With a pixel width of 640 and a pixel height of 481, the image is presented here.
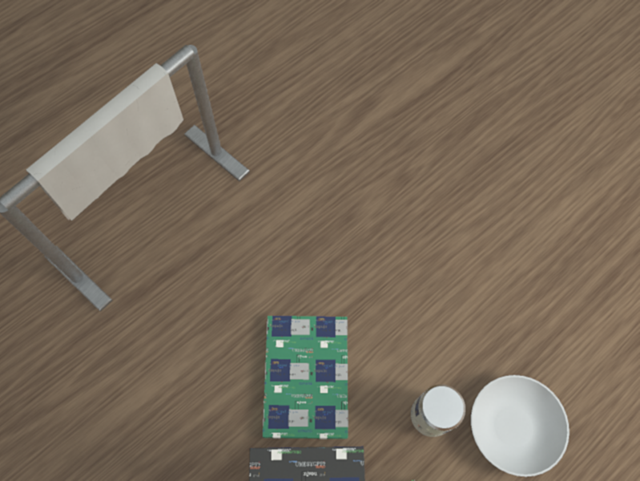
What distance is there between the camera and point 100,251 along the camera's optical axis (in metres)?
1.25

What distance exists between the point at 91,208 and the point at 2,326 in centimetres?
27.6

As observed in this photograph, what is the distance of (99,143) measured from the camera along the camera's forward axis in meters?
0.98

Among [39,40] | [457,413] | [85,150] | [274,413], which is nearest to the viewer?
[85,150]

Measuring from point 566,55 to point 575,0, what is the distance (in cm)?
16.4

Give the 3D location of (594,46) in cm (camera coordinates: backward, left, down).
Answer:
(-145.7, -62.0, -43.8)

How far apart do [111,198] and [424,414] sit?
73.5 cm

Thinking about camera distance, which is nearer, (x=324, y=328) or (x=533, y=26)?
(x=324, y=328)

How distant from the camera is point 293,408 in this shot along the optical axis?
1126 mm

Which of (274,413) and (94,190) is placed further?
(274,413)

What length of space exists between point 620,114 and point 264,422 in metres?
0.98

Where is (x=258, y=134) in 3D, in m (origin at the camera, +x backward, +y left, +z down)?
(-1.356, 0.130, -0.223)

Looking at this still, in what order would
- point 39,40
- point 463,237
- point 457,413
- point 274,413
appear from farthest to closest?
point 39,40 > point 463,237 > point 274,413 > point 457,413

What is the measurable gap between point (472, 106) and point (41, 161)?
0.88 meters

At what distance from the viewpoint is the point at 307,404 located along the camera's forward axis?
1.13 meters

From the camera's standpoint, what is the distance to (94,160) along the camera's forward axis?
1.00m

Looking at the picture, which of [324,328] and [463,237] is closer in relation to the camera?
[324,328]

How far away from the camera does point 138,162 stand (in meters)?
1.33

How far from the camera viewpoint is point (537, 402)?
1.14m

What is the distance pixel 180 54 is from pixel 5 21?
2.268 ft

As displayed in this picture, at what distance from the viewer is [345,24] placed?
1468mm

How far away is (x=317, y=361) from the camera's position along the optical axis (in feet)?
3.80

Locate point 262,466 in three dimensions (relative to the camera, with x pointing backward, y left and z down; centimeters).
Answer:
(-90.4, 8.1, 31.7)
